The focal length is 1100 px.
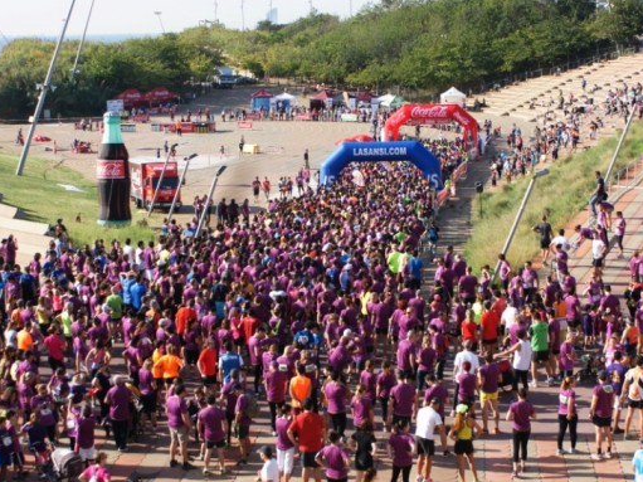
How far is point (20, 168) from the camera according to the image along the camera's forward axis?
1891 inches

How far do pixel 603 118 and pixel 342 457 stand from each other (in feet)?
161

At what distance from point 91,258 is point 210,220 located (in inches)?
681

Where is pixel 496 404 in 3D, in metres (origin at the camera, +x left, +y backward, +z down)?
(-2.33, -14.61, 2.18)

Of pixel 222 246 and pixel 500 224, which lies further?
pixel 500 224

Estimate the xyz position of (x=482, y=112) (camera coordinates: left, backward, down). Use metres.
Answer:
(-11.17, -76.43, -8.90)

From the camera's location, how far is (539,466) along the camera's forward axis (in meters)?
13.5

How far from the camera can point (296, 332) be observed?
1638 centimetres

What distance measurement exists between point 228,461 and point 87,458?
1.80m

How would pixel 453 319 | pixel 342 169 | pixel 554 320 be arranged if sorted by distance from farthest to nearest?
pixel 342 169 > pixel 453 319 > pixel 554 320

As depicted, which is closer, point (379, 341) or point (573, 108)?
point (379, 341)

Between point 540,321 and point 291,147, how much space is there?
4956 cm

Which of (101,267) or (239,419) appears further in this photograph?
(101,267)

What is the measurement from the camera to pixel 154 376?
1507cm

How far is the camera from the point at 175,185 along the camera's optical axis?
43.2 meters

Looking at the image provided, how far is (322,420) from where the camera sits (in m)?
13.0

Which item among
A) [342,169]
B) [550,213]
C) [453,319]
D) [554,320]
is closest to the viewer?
[554,320]

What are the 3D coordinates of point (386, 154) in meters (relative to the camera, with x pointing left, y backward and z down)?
(-2.26, -38.13, -3.00)

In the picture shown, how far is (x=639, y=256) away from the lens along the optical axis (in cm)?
2072

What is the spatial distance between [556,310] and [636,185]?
14.9 m

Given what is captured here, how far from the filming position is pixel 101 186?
118 feet

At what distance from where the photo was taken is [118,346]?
63.4ft

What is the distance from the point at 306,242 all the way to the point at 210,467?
9890 millimetres
